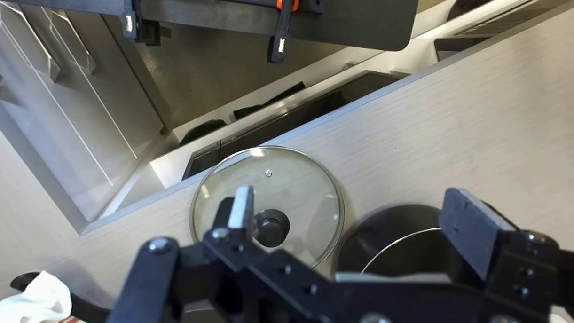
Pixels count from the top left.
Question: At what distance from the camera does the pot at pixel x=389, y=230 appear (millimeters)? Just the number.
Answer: 520

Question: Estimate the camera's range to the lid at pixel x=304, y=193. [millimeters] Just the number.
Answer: 554

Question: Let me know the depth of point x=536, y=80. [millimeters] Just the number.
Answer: 549

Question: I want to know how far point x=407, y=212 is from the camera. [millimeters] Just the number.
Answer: 551

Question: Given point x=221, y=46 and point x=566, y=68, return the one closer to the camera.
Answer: point x=566, y=68

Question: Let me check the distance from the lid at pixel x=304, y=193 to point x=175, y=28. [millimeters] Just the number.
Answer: 1064

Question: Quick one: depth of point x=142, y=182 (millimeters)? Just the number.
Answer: 811

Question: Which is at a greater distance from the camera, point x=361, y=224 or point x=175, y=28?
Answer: point x=175, y=28

